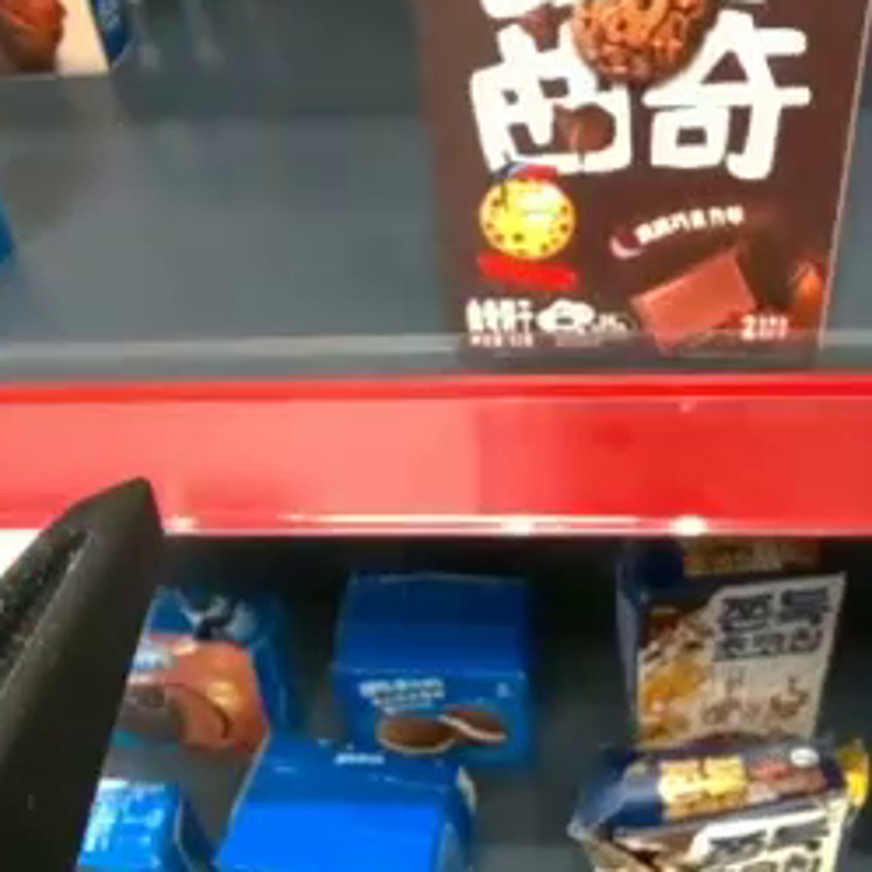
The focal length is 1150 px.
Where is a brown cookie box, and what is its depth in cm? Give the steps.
Location: (642, 134)
Opposite edges: (436, 152), (849, 152)
Span in pixels = 849 - 436 = 413 px
Actual span ~ 8.7 cm
Distance = focal length * actual span / span in pixels = 1150 * 8.7 / 413 = 24.2 cm
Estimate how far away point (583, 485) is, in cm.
28.8
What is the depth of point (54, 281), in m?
0.316
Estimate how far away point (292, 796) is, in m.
0.557
